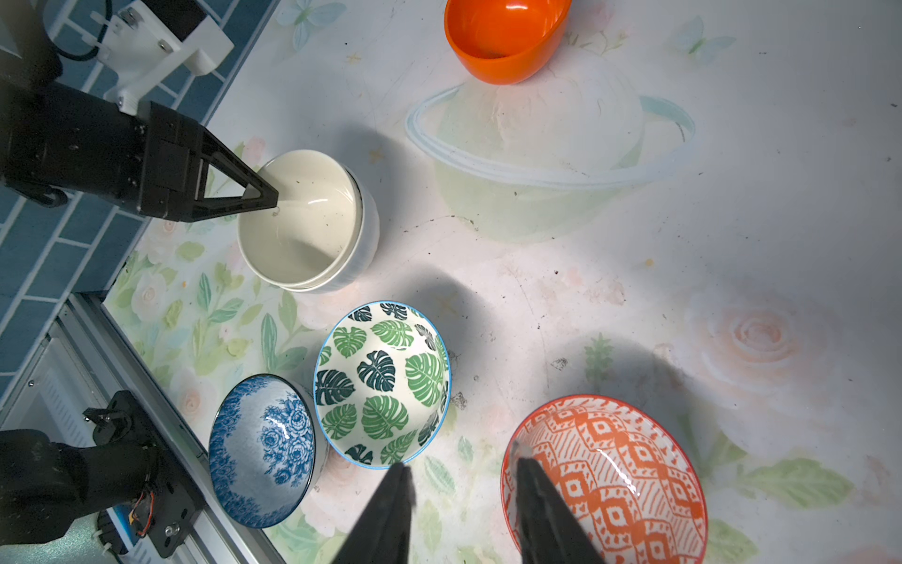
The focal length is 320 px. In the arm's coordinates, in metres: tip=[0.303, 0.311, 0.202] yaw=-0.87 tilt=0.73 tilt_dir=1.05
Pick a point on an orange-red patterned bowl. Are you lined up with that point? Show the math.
Orange-red patterned bowl: pixel (618, 468)
Going straight down, the gripper lands at: (520, 404)
Error right in the image: about 0.071 m
Error up in the image: about -0.039 m
Image right, in the arm's axes = (cos(yaw), sin(yaw)) = (cos(-0.87), sin(-0.87)) = (0.645, -0.764)
Image up, in the arm's axes = (-sin(yaw), cos(yaw)) = (0.764, 0.645)
Move = error right * image right + error up * image up = 0.071 * (0.645, -0.764) + (-0.039) * (0.764, 0.645) = (0.016, -0.079) m
Target = tip + move = (0.303, 0.311) + (0.016, -0.079) = (0.319, 0.232) m
Distance to move = sqrt(0.016^2 + (-0.079)^2) = 0.081 m
Lined up (within 0.02 m)? 0.081 >= 0.02, so no
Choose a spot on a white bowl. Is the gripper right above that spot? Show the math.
White bowl: pixel (296, 239)
Going straight down, the gripper lands at: (520, 404)
Error right in the image: about -0.206 m
Error up in the image: about 0.139 m
Image right, in the arm's axes = (cos(yaw), sin(yaw)) = (cos(-0.87), sin(-0.87)) = (0.645, -0.764)
Image up, in the arm's axes = (-sin(yaw), cos(yaw)) = (0.764, 0.645)
Move = error right * image right + error up * image up = -0.206 * (0.645, -0.764) + 0.139 * (0.764, 0.645) = (-0.027, 0.247) m
Target = tip + move = (0.303, 0.311) + (-0.027, 0.247) = (0.276, 0.558) m
Distance to move = sqrt((-0.027)^2 + 0.247^2) = 0.248 m
Lined up (within 0.02 m)? 0.248 >= 0.02, so no
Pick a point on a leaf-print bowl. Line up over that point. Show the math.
Leaf-print bowl: pixel (383, 367)
Going straight down, the gripper lands at: (520, 404)
Error right in the image: about -0.125 m
Error up in the image: about 0.027 m
Image right, in the arm's axes = (cos(yaw), sin(yaw)) = (cos(-0.87), sin(-0.87)) = (0.645, -0.764)
Image up, in the arm's axes = (-sin(yaw), cos(yaw)) = (0.764, 0.645)
Move = error right * image right + error up * image up = -0.125 * (0.645, -0.764) + 0.027 * (0.764, 0.645) = (-0.060, 0.113) m
Target = tip + move = (0.303, 0.311) + (-0.060, 0.113) = (0.243, 0.424) m
Distance to move = sqrt((-0.060)^2 + 0.113^2) = 0.128 m
Lined up already (within 0.02 m)? 0.128 >= 0.02, so no
